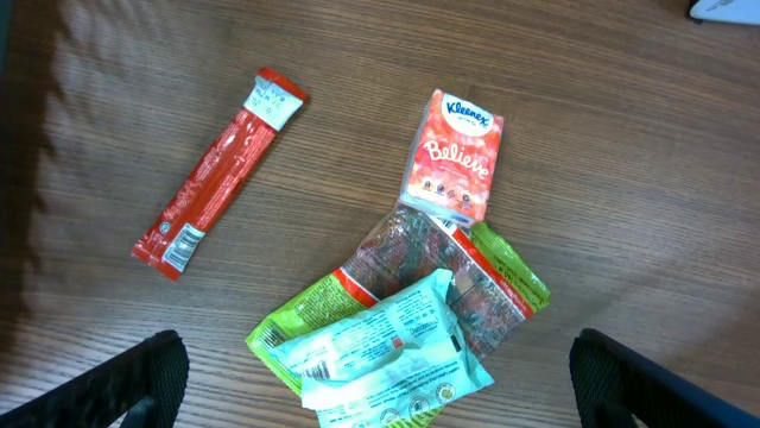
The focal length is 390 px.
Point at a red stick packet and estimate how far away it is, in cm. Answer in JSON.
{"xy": [164, 247], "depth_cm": 25.1}
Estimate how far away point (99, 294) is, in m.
0.26
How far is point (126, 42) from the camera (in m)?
0.24
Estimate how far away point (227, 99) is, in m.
0.25
